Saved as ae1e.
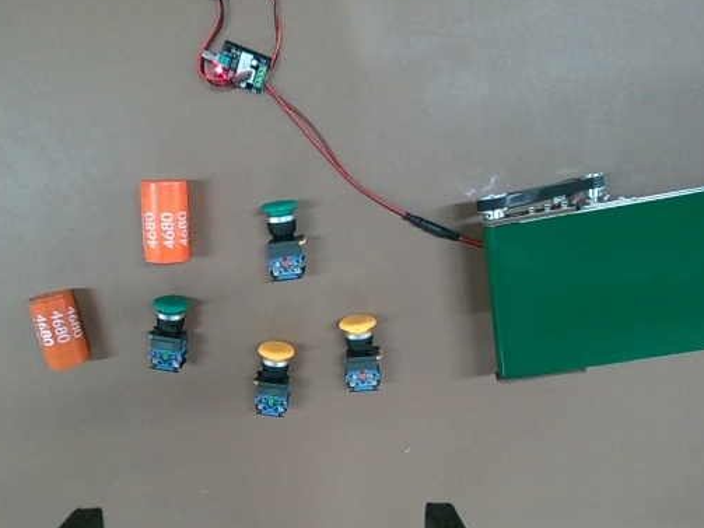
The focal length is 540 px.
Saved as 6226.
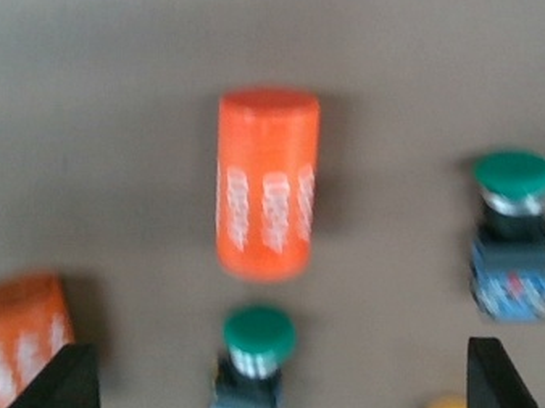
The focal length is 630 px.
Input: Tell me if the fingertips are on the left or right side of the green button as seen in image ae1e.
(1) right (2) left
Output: 1
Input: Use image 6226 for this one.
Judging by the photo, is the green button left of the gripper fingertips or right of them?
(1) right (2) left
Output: 1
